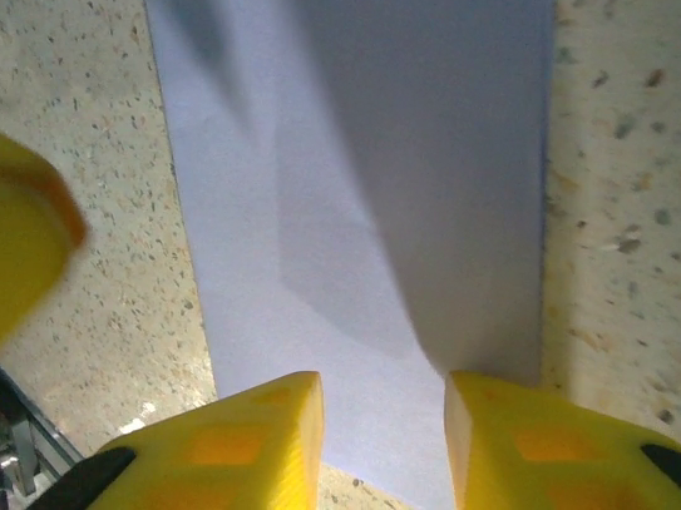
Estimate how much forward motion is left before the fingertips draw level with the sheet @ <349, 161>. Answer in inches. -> 0.9
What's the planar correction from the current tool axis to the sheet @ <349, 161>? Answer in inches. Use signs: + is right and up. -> [-0.3, 1.5]
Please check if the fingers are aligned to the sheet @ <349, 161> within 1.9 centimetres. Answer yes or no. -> no
